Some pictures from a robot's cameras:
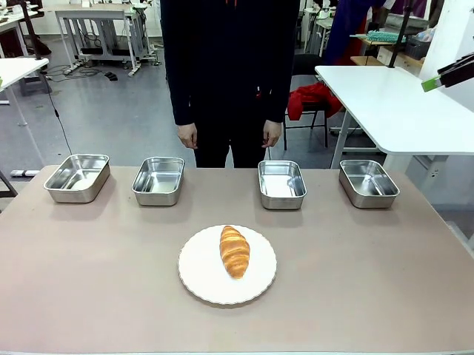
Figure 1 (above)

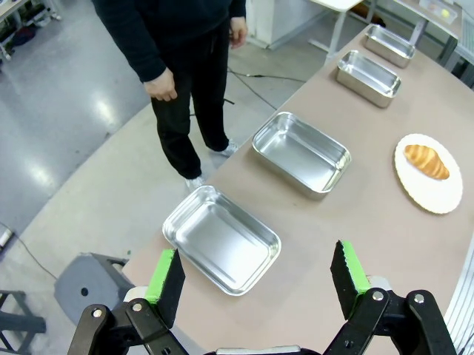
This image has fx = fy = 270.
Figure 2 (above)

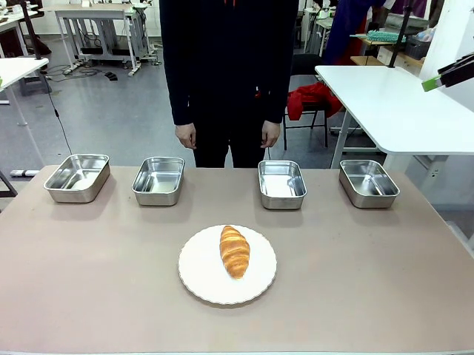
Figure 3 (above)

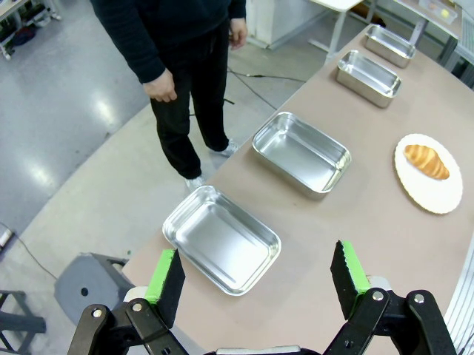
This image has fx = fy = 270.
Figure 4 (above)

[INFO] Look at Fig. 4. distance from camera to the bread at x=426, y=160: 0.5m.
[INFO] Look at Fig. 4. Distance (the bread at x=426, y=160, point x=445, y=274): 0.3m.
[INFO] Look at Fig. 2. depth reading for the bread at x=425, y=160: 0.5m.
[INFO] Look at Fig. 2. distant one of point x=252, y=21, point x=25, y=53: Point x=25, y=53.
